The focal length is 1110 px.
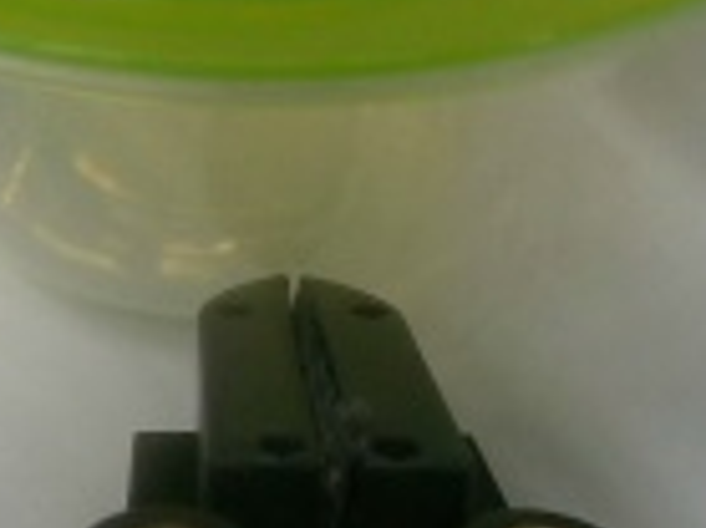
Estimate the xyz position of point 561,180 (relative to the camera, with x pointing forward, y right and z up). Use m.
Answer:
(0.143, 0.025, 0.010)

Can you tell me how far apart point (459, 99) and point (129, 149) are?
39mm

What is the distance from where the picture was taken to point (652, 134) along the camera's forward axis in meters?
0.147

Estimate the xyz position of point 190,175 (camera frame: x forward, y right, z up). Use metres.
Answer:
(0.123, -0.018, 0.010)

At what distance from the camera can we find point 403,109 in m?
0.131

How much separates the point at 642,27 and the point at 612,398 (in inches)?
1.90

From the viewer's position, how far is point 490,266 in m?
0.136

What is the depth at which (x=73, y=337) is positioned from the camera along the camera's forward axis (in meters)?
0.119

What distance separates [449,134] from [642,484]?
0.147 ft

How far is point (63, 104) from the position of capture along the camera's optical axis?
126 mm

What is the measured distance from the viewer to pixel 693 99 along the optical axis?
5.92 inches

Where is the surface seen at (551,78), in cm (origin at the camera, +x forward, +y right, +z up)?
(14.1, 2.3, 2.2)

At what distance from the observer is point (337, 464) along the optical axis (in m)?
0.076

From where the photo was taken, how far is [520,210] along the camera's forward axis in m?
0.140

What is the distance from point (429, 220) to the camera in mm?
129

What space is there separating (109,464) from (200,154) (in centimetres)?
3.6

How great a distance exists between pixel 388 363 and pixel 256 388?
0.42 inches
